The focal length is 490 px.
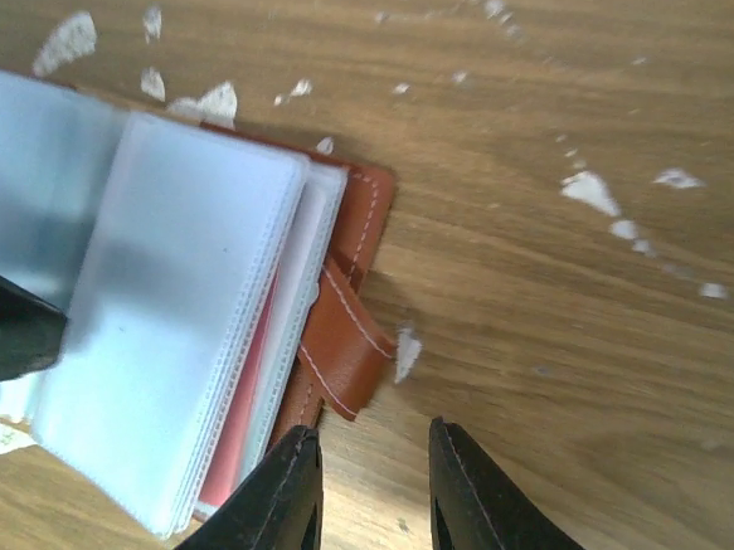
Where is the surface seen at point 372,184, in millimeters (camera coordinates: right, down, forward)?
(1, -23, 127)

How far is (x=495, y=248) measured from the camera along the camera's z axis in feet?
0.397

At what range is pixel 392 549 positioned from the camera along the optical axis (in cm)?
12.3

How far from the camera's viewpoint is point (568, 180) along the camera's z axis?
118mm

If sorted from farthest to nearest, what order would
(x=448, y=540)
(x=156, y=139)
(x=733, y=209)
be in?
(x=156, y=139)
(x=733, y=209)
(x=448, y=540)

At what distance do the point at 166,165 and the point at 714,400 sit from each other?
0.142 meters

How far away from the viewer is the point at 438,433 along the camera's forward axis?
8.9 cm

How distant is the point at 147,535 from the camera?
0.140m

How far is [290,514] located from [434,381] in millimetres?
59

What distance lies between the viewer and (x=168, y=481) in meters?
0.115

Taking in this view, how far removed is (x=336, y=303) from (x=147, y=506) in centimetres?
6.6

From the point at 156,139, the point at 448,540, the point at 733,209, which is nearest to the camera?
the point at 448,540

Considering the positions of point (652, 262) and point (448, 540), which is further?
point (652, 262)

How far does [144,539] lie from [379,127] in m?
0.134

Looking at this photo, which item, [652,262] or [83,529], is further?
[83,529]

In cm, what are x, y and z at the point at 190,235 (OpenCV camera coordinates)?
(-4.4, -1.0, 12.3)

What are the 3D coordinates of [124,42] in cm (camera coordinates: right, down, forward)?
(-7.4, -7.1, 15.1)

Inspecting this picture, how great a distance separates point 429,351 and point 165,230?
7.3 cm

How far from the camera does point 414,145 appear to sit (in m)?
0.127

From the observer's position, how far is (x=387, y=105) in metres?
0.130

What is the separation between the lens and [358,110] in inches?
5.18
